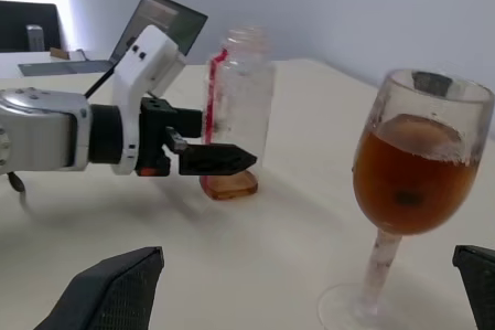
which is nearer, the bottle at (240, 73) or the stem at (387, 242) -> The stem, I think.
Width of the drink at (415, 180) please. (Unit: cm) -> About 6.1 cm across.
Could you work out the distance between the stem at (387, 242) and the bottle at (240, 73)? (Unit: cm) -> Around 18.1 cm.
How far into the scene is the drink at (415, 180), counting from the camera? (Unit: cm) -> 22.0 cm from the camera.
